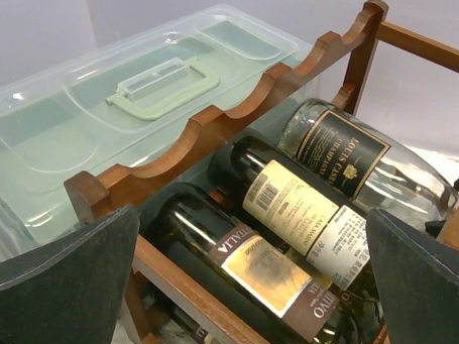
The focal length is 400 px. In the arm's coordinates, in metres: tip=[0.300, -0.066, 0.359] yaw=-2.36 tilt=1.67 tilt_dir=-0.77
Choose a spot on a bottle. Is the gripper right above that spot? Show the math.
Bottle: pixel (357, 159)
Where the gripper would land: (236, 328)
Gap right in the image ≈ 0.110 m
Gap up in the image ≈ 0.193 m
Image right, in the arm's axes = (cos(yaw), sin(yaw)) = (cos(-2.36), sin(-2.36)) = (-0.710, -0.704)
Image up, in the arm's axes = (-sin(yaw), cos(yaw)) = (0.704, -0.710)
Move = gap right × image right + gap up × image up = 0.110 × (-0.710, -0.704) + 0.193 × (0.704, -0.710) = (0.058, -0.214) m
Goal = tip + move = (0.300, -0.066) + (0.058, -0.214) = (0.358, -0.280) m
Distance to move = √(0.058² + (-0.214)²) = 0.222 m
Lined up (within 0.02 m)? 0.222 ≥ 0.02, so no
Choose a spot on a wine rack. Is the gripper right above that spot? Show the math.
Wine rack: pixel (97, 195)
Where the gripper would land: (236, 328)
Gap right in the image ≈ -0.095 m
Gap up in the image ≈ 0.075 m
Image right, in the arm's axes = (cos(yaw), sin(yaw)) = (cos(-2.36), sin(-2.36)) = (-0.710, -0.704)
Image up, in the arm's axes = (-sin(yaw), cos(yaw)) = (0.704, -0.710)
Move = gap right × image right + gap up × image up = -0.095 × (-0.710, -0.704) + 0.075 × (0.704, -0.710) = (0.120, 0.014) m
Goal = tip + move = (0.300, -0.066) + (0.120, 0.014) = (0.420, -0.052) m
Distance to move = √(0.120² + 0.014²) = 0.121 m
Lined up (within 0.02 m)? 0.121 ≥ 0.02, so no
